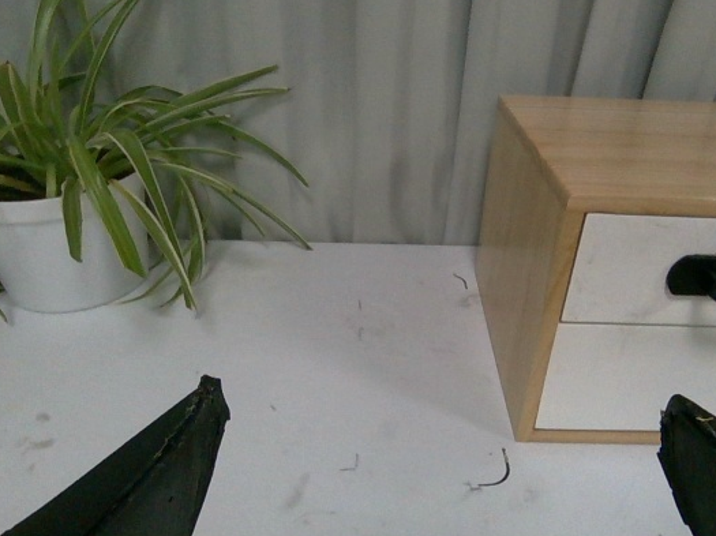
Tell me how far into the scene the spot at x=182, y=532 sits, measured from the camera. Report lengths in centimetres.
Close to 8.7 cm.
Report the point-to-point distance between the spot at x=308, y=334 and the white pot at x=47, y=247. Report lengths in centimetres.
They're about 25.4 cm apart.
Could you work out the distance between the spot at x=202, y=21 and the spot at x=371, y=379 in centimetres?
About 40.7 cm, straight-line.
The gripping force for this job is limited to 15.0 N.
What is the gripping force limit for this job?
The gripping force limit for this job is 15.0 N.
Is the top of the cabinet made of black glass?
No, the top of the cabinet is not black glass but has a light brown wood finish.
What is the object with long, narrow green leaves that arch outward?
It is a potted plant.
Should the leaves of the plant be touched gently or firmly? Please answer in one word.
Gently.
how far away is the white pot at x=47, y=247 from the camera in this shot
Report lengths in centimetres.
Roughly 51.3 cm.
